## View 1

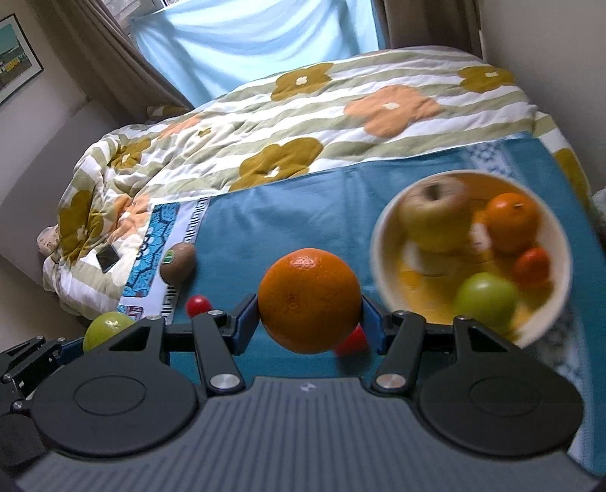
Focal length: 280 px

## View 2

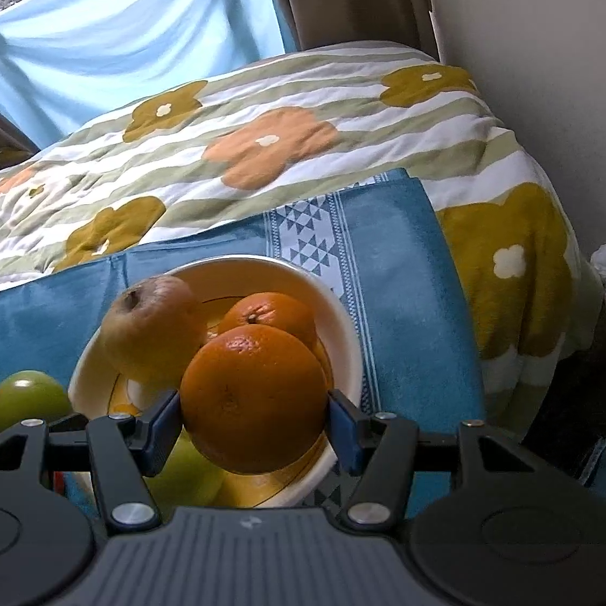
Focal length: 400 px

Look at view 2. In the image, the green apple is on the left.
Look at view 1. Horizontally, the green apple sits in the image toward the right.
